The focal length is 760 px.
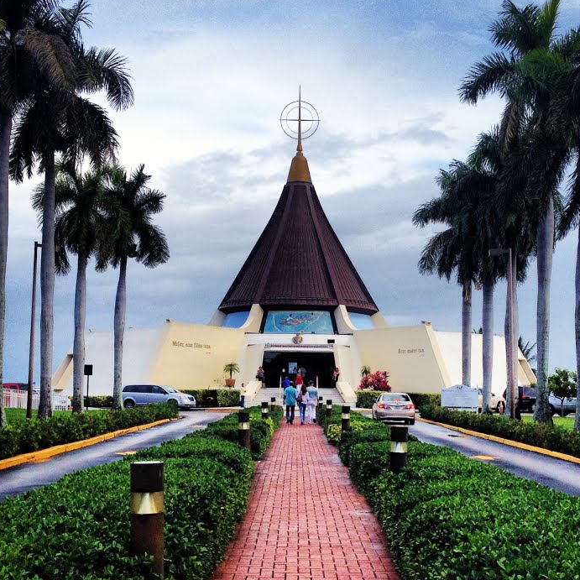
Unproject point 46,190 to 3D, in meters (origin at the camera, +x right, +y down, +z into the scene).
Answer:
(-7.56, -3.08, 24.63)

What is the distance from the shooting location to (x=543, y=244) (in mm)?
22742

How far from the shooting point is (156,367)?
5286 centimetres

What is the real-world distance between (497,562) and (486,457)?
13786 mm

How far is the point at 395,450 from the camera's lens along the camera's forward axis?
953 centimetres

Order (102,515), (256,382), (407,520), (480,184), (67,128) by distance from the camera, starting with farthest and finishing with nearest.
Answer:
(256,382) → (480,184) → (67,128) → (407,520) → (102,515)

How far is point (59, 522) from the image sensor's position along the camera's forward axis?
501cm

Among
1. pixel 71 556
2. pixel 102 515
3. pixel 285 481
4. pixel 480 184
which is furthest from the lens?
pixel 480 184

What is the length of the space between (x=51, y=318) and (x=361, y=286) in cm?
4485

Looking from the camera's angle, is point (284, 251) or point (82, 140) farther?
point (284, 251)

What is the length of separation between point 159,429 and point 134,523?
23.4m

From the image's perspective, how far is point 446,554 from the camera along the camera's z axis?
16.3ft

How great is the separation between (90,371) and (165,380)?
22142 millimetres

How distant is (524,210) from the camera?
25.4 m

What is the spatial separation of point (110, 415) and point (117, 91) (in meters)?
10.8

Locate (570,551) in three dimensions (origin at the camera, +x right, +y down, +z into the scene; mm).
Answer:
(1622, 1509, 4239)

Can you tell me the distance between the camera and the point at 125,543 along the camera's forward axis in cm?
474

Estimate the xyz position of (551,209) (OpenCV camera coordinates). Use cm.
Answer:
(769, -237, 2228)

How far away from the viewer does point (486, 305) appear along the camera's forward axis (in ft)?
109

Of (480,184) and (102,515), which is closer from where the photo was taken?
(102,515)

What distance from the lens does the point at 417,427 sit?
2902 centimetres

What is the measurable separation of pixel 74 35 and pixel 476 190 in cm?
1608

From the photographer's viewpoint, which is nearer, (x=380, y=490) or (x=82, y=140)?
(x=380, y=490)
